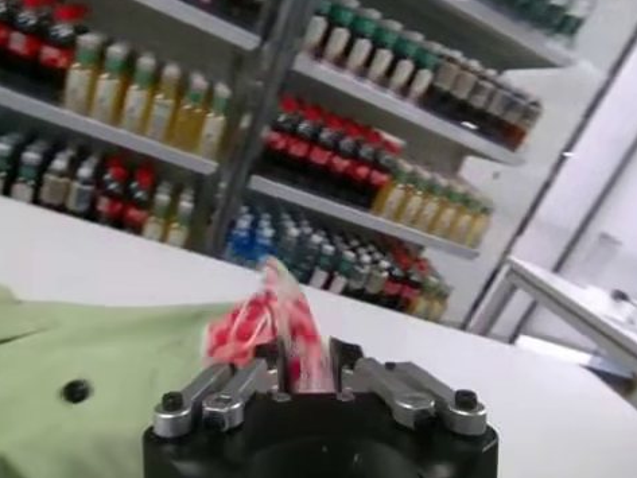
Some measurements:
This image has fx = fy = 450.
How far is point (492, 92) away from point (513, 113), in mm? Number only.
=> 116
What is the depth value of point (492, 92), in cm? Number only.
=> 146.4
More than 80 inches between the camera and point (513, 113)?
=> No.
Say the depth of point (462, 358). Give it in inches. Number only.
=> 21.7
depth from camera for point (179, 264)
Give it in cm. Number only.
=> 45.2
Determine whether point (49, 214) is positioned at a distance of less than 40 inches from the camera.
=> Yes.
